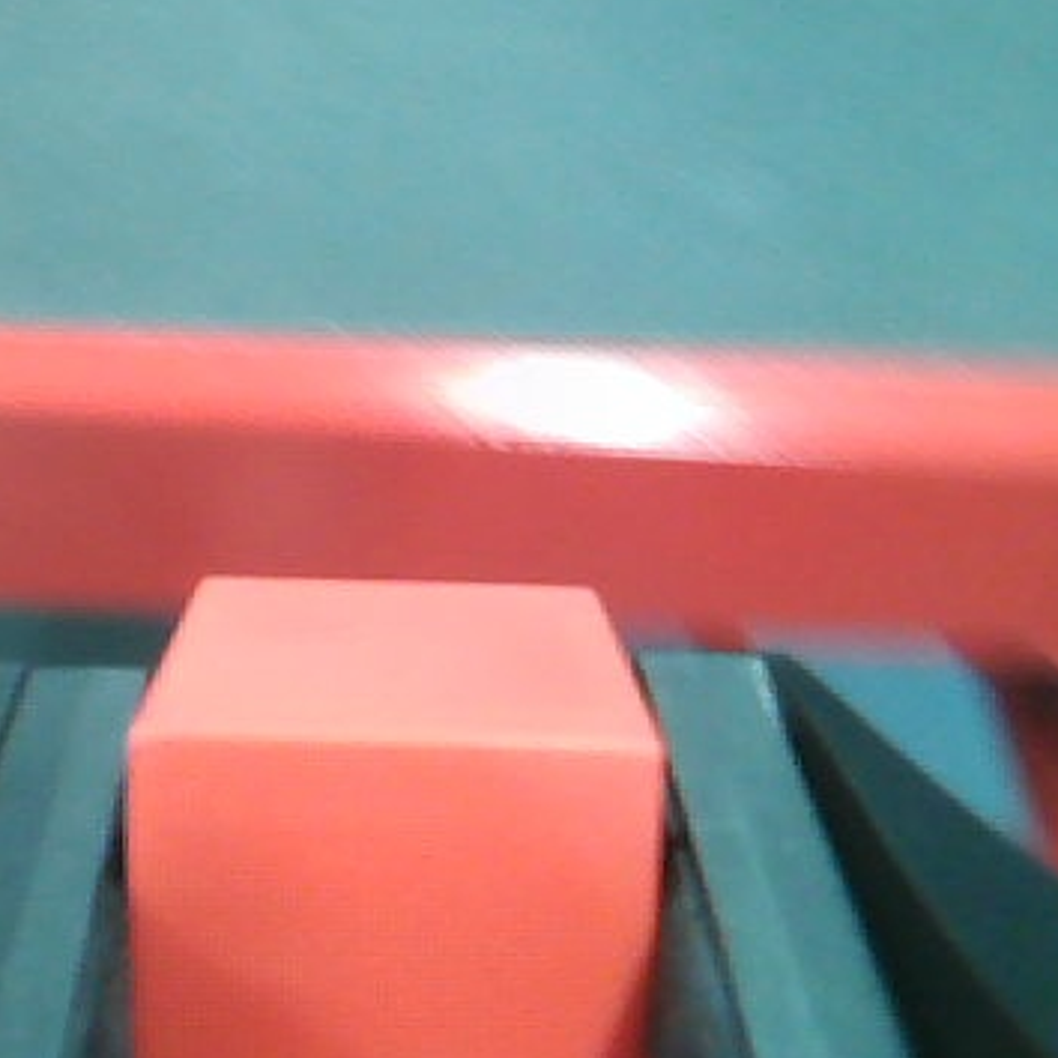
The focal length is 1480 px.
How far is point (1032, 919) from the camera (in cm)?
7.7
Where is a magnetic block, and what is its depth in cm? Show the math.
Position in the image: (396, 787)
Edges: (130, 851), (659, 851)
Apparent span = 659 - 130 = 529 px
True span ≈ 3.2 cm
Distance = focal length · true span / apparent span = 1480 · 3.2 / 529 = 9.0 cm
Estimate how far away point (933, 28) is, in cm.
67.0
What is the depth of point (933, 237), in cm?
53.0
